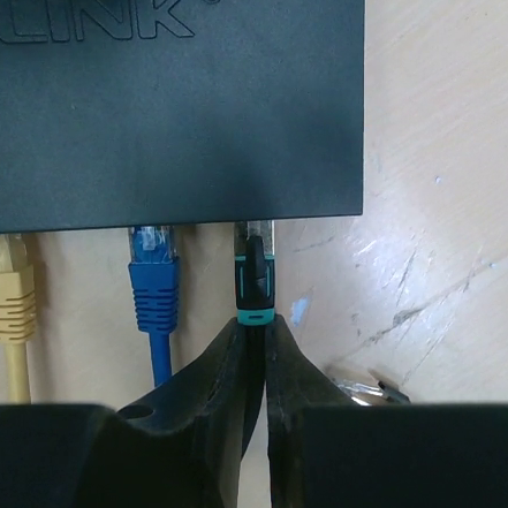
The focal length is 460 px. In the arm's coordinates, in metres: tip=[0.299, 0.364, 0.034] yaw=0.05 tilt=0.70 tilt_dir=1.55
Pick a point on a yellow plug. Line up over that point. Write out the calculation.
Yellow plug: at (2, 279)
Spot straight below the gripper: (256, 322)
Offset right in the picture ≈ -0.070 m
Offset up in the picture ≈ 0.021 m
Picture right, in the arm's axes = (cos(yaw), sin(yaw)) = (cos(0.05), sin(0.05)) = (0.999, 0.050)
Picture up, in the arm's axes = (-sin(yaw), cos(yaw)) = (-0.050, 0.999)
Move = offset right × picture right + offset up × picture up = -0.070 × (0.999, 0.050) + 0.021 × (-0.050, 0.999) = (-0.071, 0.017) m
Goal = tip + move = (0.299, 0.364) + (-0.071, 0.017) = (0.228, 0.381) m
Distance to move = √((-0.071)² + 0.017²) = 0.073 m
Lined up before the move (within 0.02 m)? 0.073 ≥ 0.02, so no
